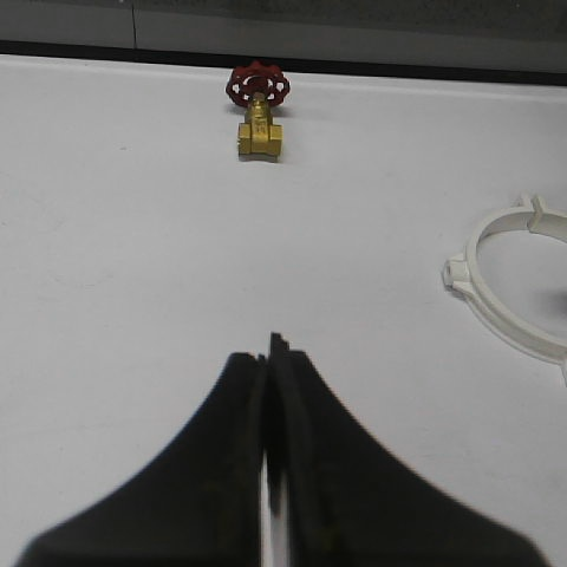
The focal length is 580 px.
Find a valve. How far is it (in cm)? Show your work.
Position in the image: (258, 88)
Opposite edges: (253, 152), (259, 61)
Span in the image = √((259 − 253)² + (152 − 61)²) = 91 px
Actual span ≈ 7.5 cm
Distance = focal length × actual span ÷ span in the image = 580 × 7.5 ÷ 91 = 47.8 cm
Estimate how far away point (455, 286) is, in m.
0.391
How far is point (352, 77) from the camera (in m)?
0.550
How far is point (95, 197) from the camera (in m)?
0.423
